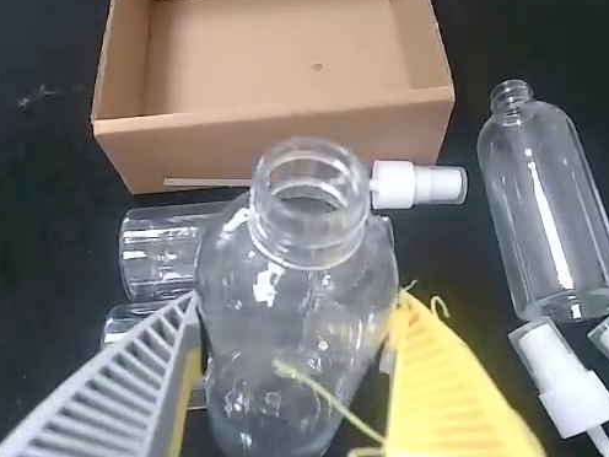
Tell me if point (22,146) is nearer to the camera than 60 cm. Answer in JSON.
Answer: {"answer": true}
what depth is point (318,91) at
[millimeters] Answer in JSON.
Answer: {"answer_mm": 299}
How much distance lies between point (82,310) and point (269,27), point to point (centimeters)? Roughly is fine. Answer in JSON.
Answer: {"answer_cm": 19}
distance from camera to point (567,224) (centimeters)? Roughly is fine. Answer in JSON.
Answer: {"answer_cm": 22}
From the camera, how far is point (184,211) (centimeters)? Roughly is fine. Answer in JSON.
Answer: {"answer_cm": 23}
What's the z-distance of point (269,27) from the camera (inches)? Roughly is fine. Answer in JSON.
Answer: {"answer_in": 13}
